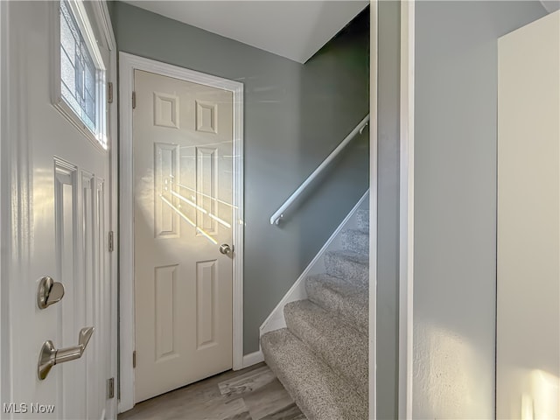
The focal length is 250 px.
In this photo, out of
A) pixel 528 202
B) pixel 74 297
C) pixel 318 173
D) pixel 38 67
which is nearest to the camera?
pixel 38 67

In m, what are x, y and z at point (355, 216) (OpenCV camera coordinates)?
(0.73, 0.06, 2.36)

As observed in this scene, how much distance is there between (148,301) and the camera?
152 cm

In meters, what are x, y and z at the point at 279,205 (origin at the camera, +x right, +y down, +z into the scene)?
(0.00, -0.04, 1.94)

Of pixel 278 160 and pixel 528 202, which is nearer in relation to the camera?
pixel 528 202

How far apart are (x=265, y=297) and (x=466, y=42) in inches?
72.5

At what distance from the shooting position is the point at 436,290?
2.97 feet

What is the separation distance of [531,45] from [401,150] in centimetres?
78

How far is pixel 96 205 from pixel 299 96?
1.63 m

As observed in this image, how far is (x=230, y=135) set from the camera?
1.74 metres

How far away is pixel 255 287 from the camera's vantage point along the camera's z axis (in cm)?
186

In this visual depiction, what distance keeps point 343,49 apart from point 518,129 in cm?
170

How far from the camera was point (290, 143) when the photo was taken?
1979 mm

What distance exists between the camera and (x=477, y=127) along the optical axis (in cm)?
102

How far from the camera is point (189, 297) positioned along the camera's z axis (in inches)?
64.8

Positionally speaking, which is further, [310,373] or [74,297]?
[310,373]

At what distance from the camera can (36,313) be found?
1.64 feet

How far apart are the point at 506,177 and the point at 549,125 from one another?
229 millimetres

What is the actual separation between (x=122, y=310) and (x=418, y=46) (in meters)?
1.90

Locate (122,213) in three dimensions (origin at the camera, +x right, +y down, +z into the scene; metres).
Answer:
(-0.92, 0.02, 1.43)

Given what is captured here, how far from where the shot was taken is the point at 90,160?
958mm

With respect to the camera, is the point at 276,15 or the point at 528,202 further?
the point at 276,15

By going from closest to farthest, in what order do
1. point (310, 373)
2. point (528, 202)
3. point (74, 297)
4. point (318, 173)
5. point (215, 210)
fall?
point (74, 297) → point (528, 202) → point (310, 373) → point (215, 210) → point (318, 173)
